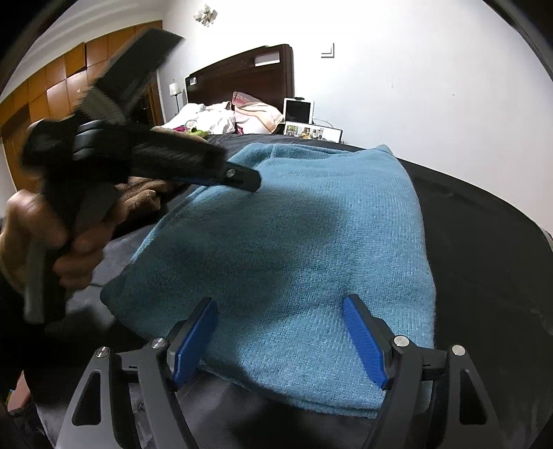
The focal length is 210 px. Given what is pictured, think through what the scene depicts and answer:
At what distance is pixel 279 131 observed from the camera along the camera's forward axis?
3.298ft

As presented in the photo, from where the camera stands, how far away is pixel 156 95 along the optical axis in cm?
261.6

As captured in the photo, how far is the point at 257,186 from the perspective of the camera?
0.159 metres

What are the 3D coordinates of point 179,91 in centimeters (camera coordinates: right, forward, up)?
(-124.2, 189.5, 188.2)

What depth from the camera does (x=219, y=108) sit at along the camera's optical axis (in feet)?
4.806

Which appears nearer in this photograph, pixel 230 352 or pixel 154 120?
pixel 230 352

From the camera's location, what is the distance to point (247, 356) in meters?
0.094

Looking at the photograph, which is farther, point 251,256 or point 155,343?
point 251,256

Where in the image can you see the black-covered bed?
[484, 242]

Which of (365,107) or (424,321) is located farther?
(365,107)

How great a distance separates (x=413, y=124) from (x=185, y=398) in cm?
104.2

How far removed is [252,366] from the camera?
9.1cm

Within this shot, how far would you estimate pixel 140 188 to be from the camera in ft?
0.847

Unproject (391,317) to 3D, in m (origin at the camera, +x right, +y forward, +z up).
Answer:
(0.059, 0.098, -0.040)

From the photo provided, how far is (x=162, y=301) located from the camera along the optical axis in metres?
0.120

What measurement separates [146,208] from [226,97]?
1693mm

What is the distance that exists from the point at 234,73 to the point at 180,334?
180.7 centimetres

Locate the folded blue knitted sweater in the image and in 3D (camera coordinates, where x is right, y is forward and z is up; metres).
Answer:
(294, 242), at (0.009, 0.138, 0.001)

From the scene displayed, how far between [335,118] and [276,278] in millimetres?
1104
